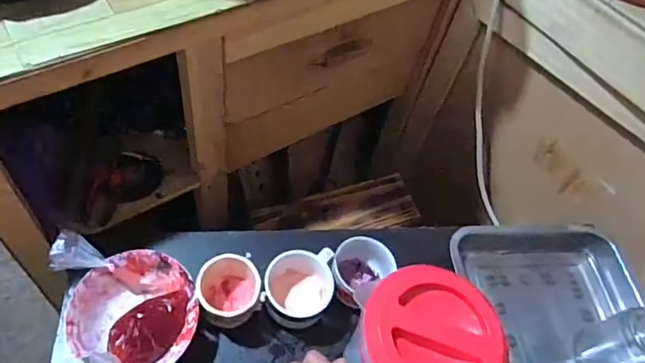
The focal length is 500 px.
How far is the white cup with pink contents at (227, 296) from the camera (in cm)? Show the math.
Endpoints: (227, 253), (227, 328)
True size ≈ 9.8 cm
Apparent size = 328 - 253 = 75 px
Distance from the camera = focal length · true size / apparent size = 500 · 9.8 / 75 = 65.3 cm
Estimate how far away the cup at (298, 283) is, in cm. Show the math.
Endpoints: (298, 249), (298, 329)
True size ≈ 10.5 cm
Apparent size = 329 - 249 = 80 px
Distance from the camera = focal length · true size / apparent size = 500 · 10.5 / 80 = 65.6 cm
